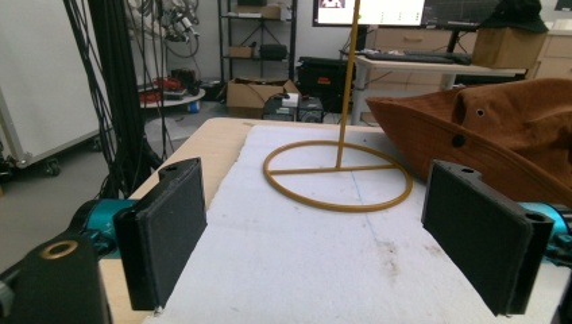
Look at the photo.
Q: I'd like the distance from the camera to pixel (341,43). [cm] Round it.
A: 311 cm
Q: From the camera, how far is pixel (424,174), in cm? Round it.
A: 32 cm
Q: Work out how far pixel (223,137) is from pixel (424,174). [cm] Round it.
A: 30 cm
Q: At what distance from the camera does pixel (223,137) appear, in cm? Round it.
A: 47 cm
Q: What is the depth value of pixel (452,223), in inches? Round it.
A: 4 in
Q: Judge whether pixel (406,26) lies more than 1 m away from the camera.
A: yes
